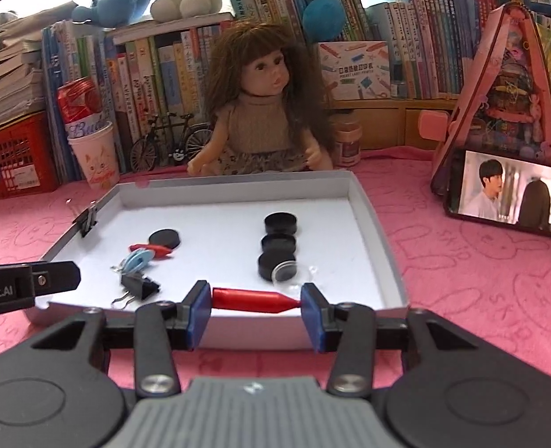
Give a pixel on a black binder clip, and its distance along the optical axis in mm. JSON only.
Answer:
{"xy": [139, 285], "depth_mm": 253}

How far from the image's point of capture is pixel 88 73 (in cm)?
46.8

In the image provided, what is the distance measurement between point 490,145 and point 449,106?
0.692ft

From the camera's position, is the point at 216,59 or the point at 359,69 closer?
the point at 216,59

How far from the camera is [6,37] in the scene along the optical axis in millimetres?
410

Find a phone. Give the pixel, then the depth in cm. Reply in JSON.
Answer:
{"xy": [509, 198], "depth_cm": 30.7}

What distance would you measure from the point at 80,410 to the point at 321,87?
0.48 metres

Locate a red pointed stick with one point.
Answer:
(255, 299)

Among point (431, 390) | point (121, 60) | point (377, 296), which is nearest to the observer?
point (431, 390)

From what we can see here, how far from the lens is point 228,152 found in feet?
1.55

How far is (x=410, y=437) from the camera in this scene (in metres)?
0.04

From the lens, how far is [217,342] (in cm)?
20.7

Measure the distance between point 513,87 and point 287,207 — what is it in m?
0.32

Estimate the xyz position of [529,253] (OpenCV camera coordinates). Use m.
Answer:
(0.265, 0.033, 0.269)

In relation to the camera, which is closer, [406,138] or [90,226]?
[90,226]

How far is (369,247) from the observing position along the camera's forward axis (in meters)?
0.30

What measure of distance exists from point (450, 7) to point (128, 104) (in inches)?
24.25

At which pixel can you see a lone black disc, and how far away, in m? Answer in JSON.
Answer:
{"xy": [165, 238], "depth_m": 0.325}

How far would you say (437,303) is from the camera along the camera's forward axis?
234 mm

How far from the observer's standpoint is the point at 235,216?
1.226 ft

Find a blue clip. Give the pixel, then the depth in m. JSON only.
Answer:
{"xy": [137, 260], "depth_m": 0.285}

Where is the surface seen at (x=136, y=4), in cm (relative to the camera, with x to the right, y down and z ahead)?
(-25.2, -40.7, 47.4)
